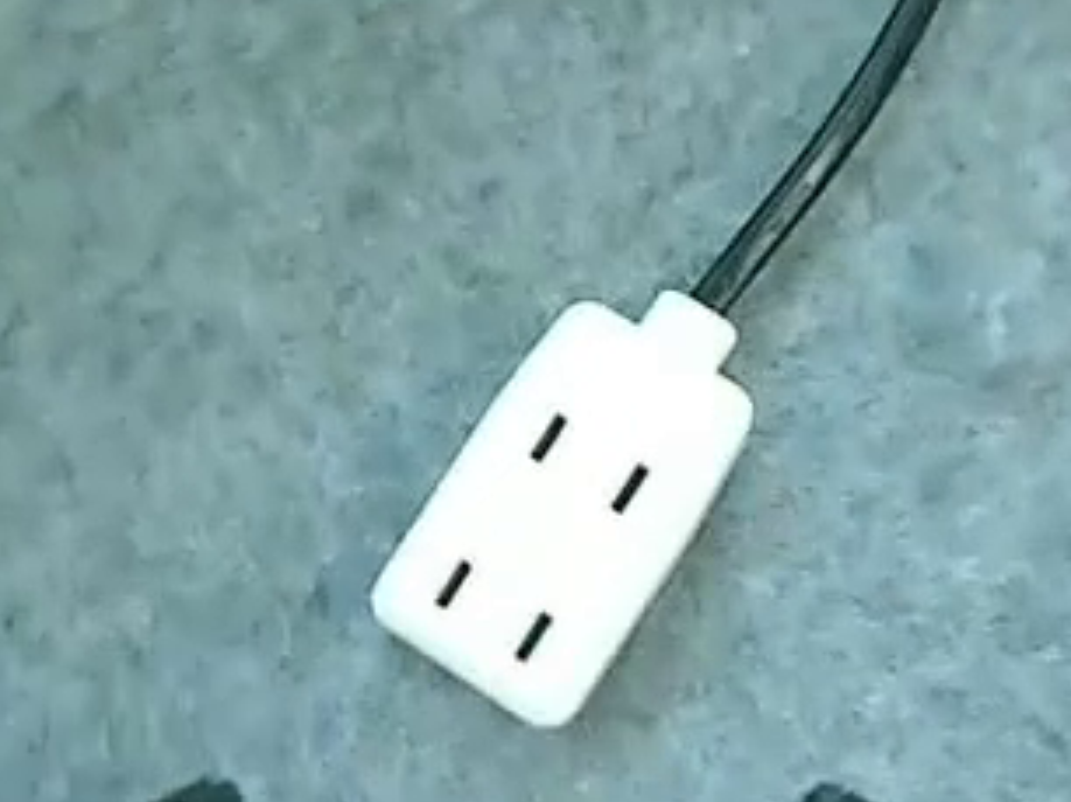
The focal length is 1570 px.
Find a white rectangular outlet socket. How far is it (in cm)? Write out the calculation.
Location: (544, 544)
Edges: (458, 677), (697, 306)
Span in the image = √((697 - 458)² + (677 - 306)²) = 441 px
True span ≈ 5.7 cm
Depth = focal length · true span / span in the image = 1570 · 5.7 / 441 = 20.3 cm
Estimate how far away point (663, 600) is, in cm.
21.5
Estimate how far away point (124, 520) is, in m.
0.235
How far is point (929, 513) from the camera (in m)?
0.209
